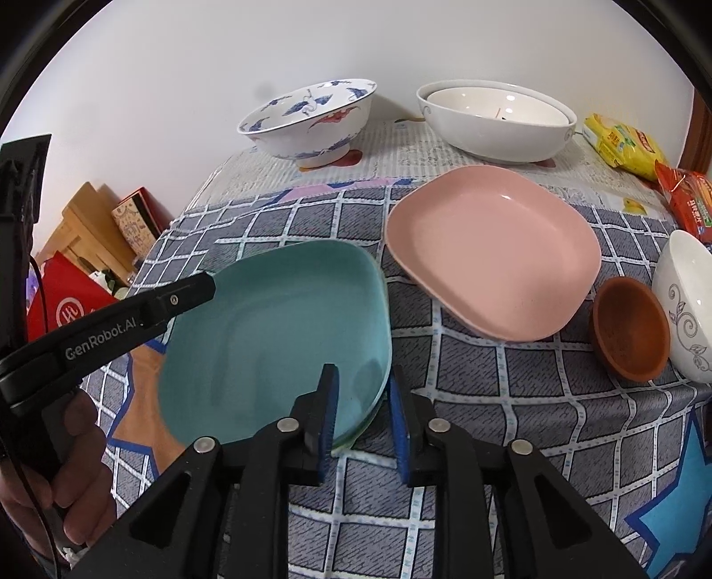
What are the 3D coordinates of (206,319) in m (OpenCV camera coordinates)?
(-0.113, 0.011, 0.178)

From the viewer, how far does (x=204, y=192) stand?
1.159ft

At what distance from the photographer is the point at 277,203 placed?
0.254 m

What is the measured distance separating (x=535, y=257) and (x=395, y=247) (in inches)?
4.21

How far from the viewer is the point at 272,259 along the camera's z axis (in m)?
0.185

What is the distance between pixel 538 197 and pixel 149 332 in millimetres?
264

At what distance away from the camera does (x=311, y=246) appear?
17.9 cm

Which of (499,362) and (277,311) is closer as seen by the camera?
(499,362)

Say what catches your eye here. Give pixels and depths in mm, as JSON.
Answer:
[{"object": "bench", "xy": [489, 378], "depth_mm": 138}]

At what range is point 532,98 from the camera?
0.242 meters

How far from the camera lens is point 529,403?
0.400 ft

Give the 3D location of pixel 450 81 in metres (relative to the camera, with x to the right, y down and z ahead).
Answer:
(0.125, -0.313, 0.277)

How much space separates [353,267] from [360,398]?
3.12 inches

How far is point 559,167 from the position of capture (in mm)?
238

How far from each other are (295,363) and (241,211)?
20.9 centimetres

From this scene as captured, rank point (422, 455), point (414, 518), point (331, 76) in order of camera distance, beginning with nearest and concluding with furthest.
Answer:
point (422, 455)
point (414, 518)
point (331, 76)

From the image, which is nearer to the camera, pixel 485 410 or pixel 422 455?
pixel 422 455

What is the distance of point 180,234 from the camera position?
0.299 meters
